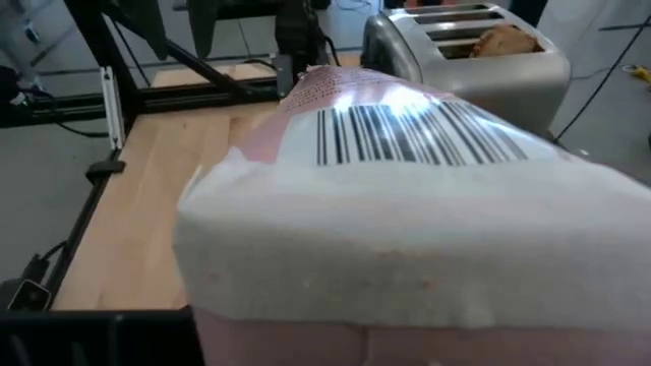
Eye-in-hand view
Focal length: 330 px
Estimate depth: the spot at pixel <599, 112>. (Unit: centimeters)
I'd estimate 203.3 cm.
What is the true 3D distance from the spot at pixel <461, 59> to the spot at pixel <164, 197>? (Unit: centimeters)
That's roughly 47.9 cm.
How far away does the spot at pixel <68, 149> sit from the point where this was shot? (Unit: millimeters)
Close to 619 mm.
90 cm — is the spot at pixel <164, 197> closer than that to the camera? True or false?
True
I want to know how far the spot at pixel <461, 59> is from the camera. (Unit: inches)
Roughly 16.8 in from the viewpoint.
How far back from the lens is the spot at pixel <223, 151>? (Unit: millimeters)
Close to 594 mm.
